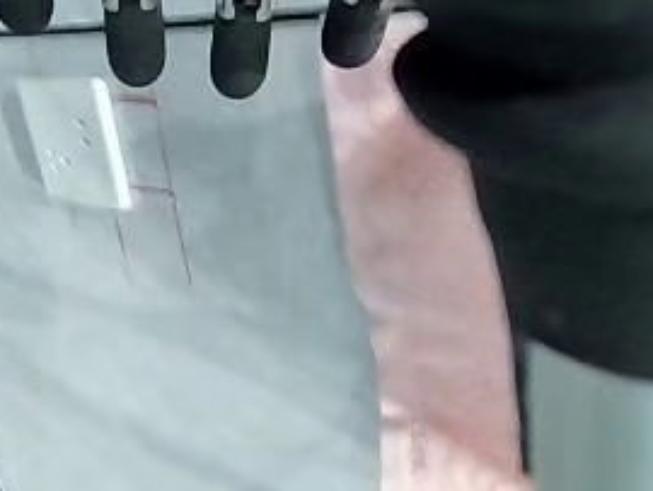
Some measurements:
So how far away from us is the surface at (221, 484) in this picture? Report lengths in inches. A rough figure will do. 23 inches
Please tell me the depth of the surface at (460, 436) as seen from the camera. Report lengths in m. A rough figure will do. 0.37 metres
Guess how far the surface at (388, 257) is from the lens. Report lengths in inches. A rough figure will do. 15 inches
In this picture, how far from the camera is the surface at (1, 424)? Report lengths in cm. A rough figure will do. 78 centimetres
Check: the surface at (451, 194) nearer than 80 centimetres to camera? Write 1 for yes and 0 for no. 1
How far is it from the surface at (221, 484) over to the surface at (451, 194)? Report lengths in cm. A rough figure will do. 34 centimetres
